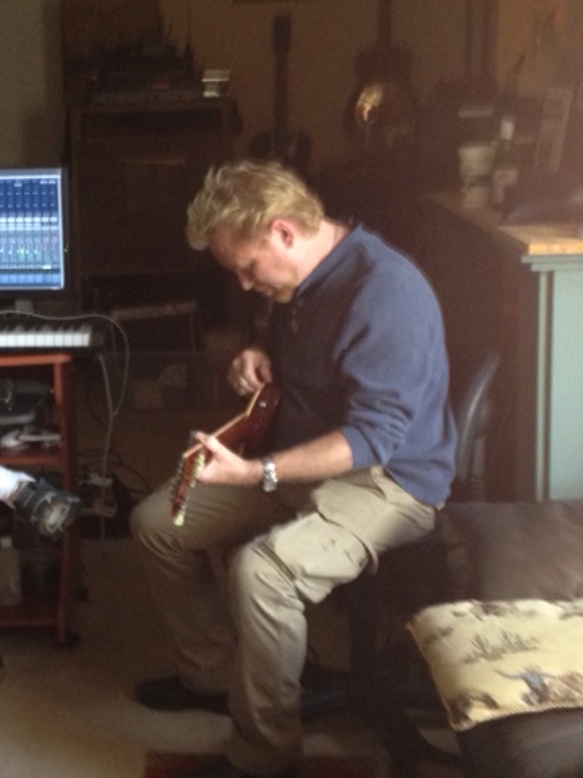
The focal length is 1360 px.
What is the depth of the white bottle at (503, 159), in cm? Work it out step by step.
Endpoints: (512, 113), (500, 207)
Real span ≈ 22.0 cm
Span in pixels = √((512 − 500)² + (207 − 113)²) = 95 px
Distance = focal length × real span / span in pixels = 1360 × 22.0 / 95 = 314.9 cm
